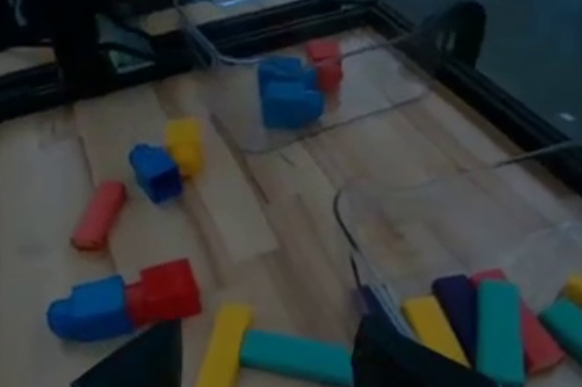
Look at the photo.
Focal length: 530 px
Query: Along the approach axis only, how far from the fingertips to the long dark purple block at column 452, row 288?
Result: 0.241 meters
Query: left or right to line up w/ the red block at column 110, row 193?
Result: Left
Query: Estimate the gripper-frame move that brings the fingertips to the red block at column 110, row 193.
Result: Left by 0.111 meters, down by 0.066 meters and forward by 0.375 meters
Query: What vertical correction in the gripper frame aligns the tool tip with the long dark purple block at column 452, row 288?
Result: Down by 0.099 meters
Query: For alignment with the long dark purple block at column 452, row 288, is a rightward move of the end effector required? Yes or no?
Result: Yes
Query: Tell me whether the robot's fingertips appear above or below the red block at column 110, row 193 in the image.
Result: Below
